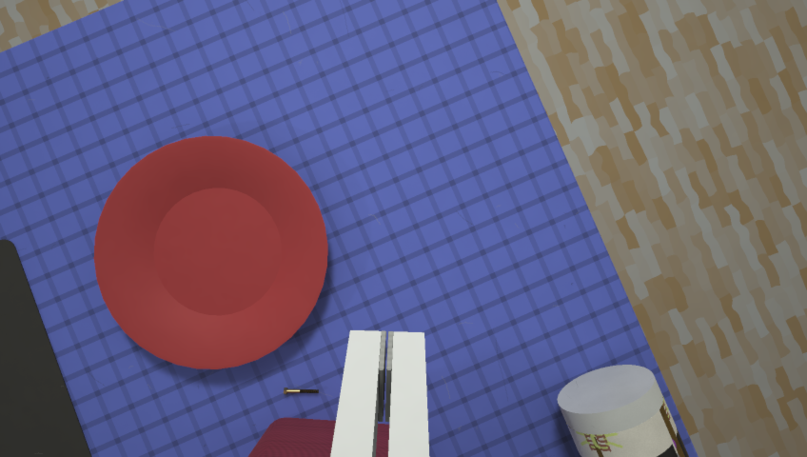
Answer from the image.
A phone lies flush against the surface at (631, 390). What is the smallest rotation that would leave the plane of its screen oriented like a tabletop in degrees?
90
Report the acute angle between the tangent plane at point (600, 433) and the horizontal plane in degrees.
38
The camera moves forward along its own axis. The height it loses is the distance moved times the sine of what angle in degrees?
89
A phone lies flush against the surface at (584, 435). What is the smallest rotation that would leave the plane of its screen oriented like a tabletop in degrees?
61
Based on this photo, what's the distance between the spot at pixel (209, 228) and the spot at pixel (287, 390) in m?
0.14
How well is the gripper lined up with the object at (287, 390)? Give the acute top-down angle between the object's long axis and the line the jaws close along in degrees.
1
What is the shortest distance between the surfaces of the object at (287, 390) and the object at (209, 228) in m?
0.03
